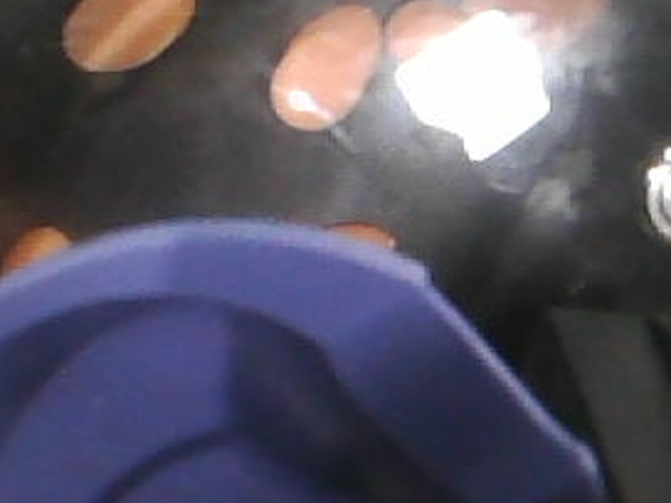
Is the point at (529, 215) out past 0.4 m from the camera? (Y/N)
N
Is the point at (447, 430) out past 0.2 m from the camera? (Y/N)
N
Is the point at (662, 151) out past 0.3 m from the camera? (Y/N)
N
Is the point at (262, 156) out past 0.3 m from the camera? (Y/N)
N
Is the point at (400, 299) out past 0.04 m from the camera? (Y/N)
Y
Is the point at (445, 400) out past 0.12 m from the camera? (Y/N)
N
